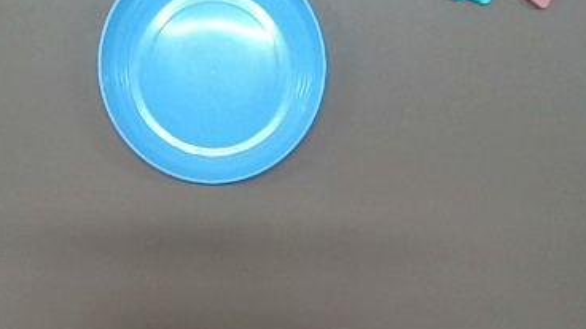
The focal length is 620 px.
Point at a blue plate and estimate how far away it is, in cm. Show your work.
Position in the image: (210, 45)
Edge pixels: (99, 65), (325, 65)
Apparent span = 325 − 99 = 226 px
Actual span ≈ 19.7 cm
Distance from the camera = focal length × actual span / apparent span = 620 × 19.7 / 226 = 54.0 cm
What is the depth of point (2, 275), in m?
0.613
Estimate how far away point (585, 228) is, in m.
0.594
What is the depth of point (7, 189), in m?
0.589
